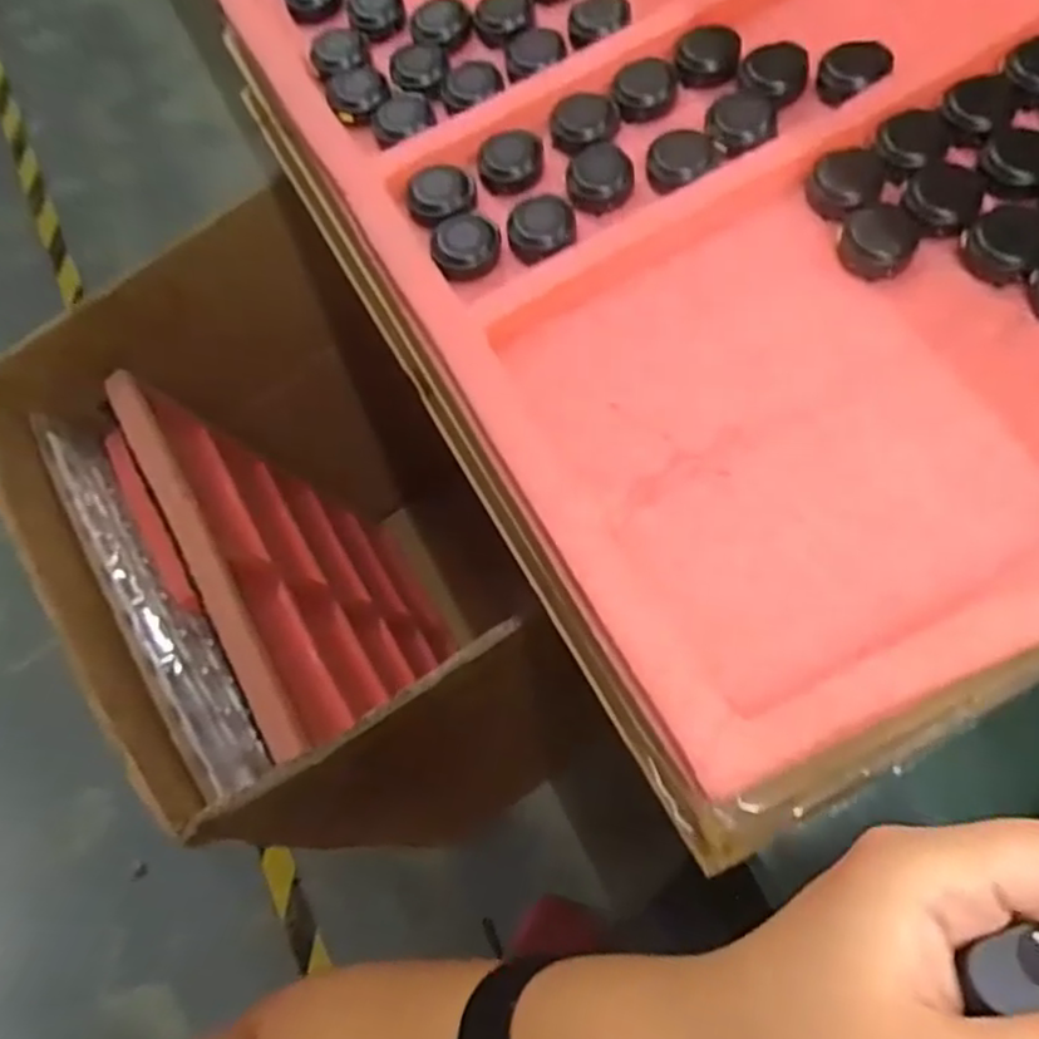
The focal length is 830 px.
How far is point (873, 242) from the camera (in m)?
0.33
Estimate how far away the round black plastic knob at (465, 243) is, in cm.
35.7
